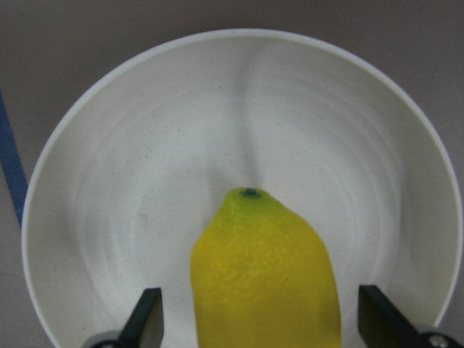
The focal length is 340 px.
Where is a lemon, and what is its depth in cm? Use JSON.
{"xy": [264, 282], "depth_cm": 11.7}
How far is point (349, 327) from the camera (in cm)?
18.3
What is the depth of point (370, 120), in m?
0.15
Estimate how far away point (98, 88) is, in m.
0.13
